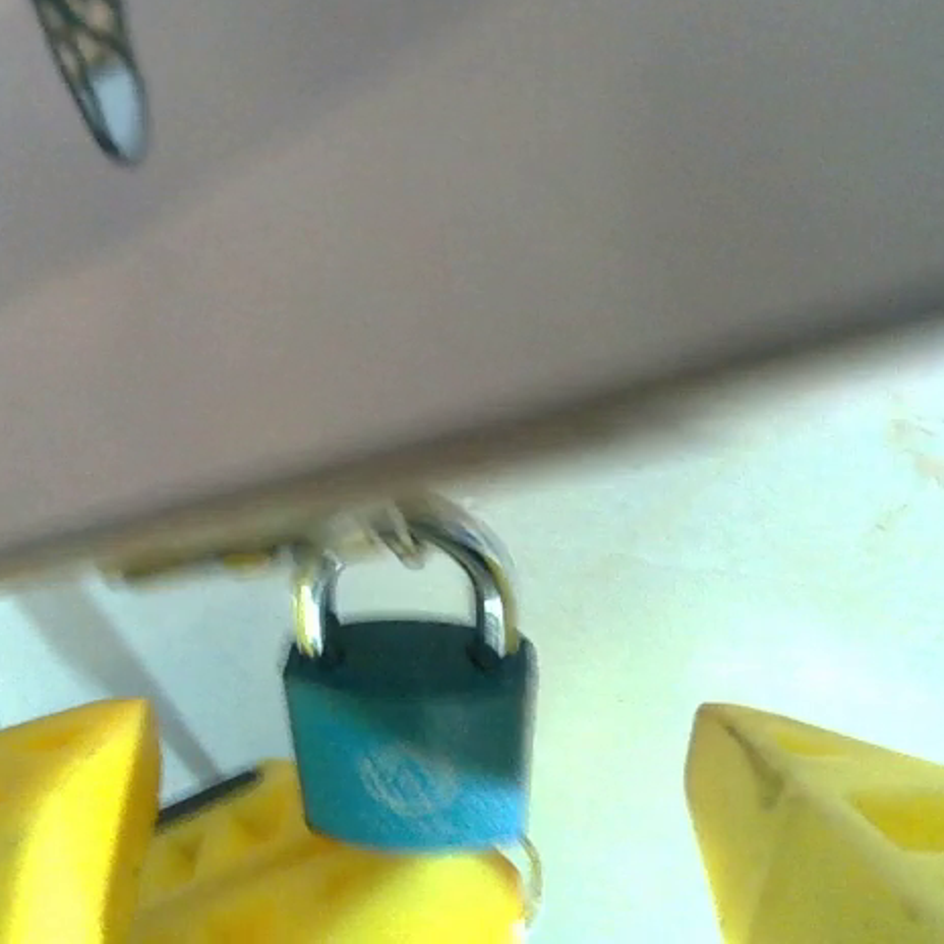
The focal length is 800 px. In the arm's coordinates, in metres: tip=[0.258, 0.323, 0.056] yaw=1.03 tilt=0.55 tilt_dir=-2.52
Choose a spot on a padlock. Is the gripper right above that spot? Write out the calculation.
Padlock: at (411, 731)
Spot straight below the gripper: (555, 605)
Offset right in the picture ~ 0.005 m, ignoring height (the point only appears left of the landing spot because of the viewpoint)
Offset up in the picture ~ 0.010 m, ignoring height (the point only appears below the landing spot because of the viewpoint)
Picture right, in the arm's axes = (cos(yaw), sin(yaw)) = (cos(1.03), sin(1.03)) = (0.515, 0.857)
Picture up, in the arm's axes = (-sin(yaw), cos(yaw)) = (-0.857, 0.515)
Move = offset right * picture right + offset up * picture up = 0.005 * (0.515, 0.857) + 0.010 * (-0.857, 0.515) = (-0.006, 0.009) m
Target = tip + move = (0.258, 0.323) + (-0.006, 0.009) = (0.252, 0.332) m
Distance to move = sqrt((-0.006)**2 + 0.009**2) = 0.011 m
Lined up (within 0.02 m)? 0.011 < 0.02, so yes
